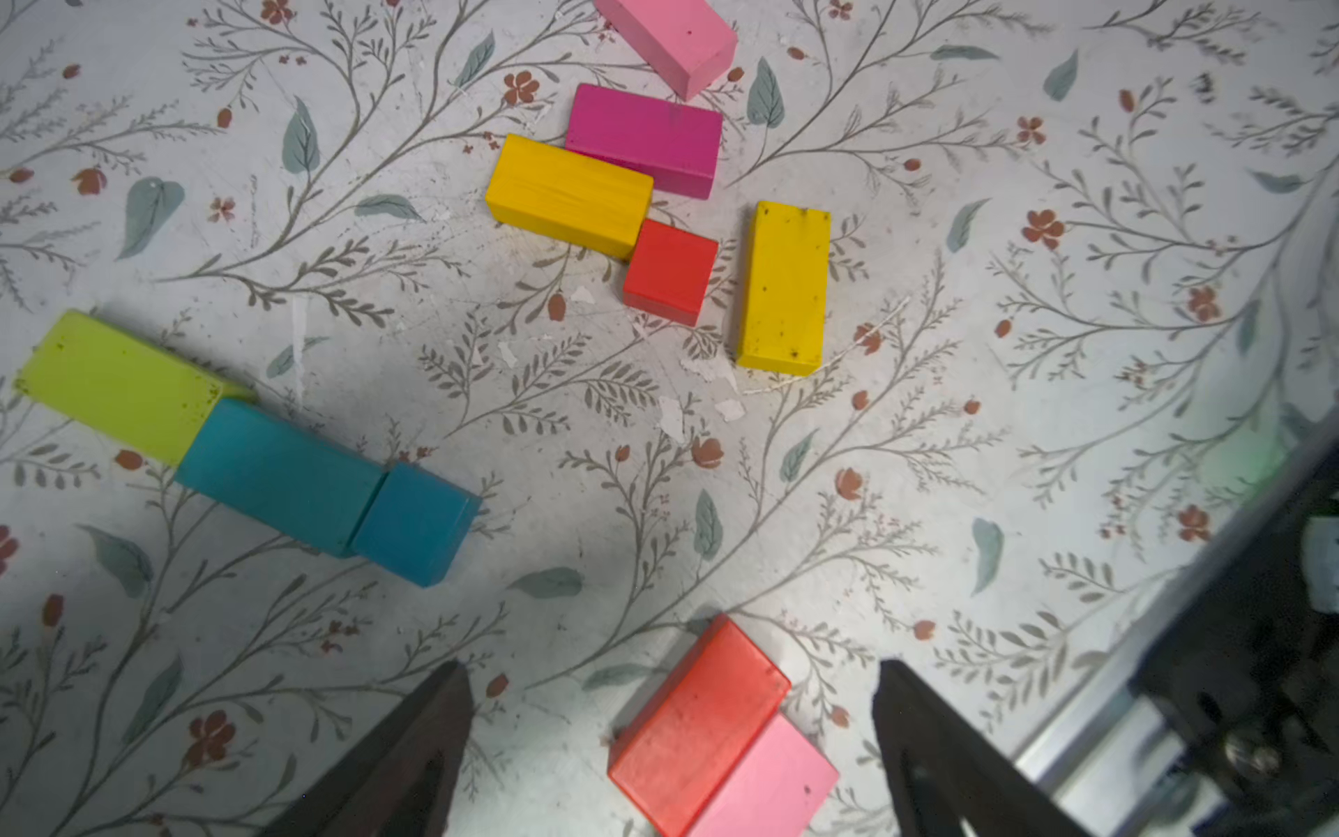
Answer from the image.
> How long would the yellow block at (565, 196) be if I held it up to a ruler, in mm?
Estimated 59 millimetres.
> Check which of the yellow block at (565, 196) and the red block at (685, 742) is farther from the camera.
The yellow block lies farther out.
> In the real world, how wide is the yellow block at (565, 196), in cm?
Looks like 3.1 centimetres.
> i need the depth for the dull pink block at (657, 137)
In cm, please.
Estimated at 18.5 centimetres.
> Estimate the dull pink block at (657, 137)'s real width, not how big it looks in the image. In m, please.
I'd say 0.030 metres.
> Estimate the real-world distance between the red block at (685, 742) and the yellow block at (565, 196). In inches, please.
approx 7.3 inches
